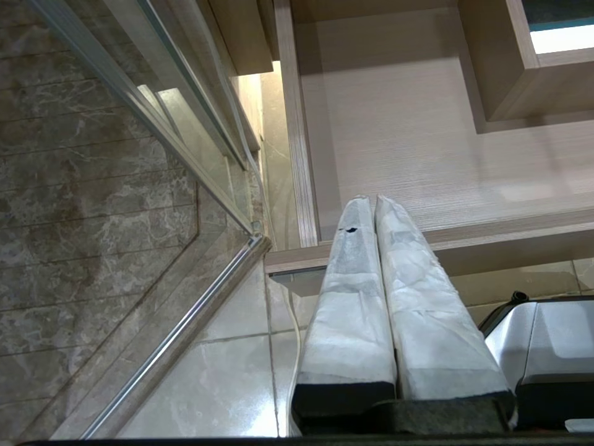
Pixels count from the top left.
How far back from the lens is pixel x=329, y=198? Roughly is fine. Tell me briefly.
Roughly 20 inches.
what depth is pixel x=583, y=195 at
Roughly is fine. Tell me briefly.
Roughly 20 inches.
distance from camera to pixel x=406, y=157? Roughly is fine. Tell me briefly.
Estimated at 21 inches.
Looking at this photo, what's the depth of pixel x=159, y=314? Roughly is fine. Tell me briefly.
Roughly 27 inches.
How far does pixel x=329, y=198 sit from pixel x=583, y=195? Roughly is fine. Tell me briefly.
Estimated: 14 inches.
